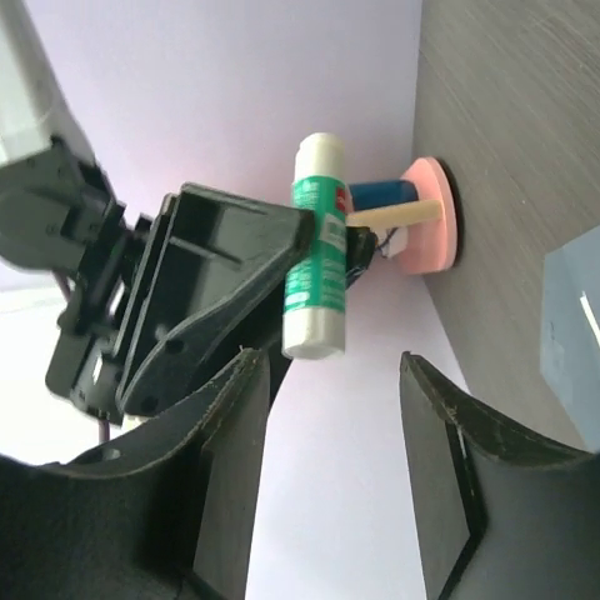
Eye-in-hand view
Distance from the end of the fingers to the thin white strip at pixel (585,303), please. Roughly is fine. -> 0.34 meters
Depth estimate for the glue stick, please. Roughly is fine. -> 0.15 meters
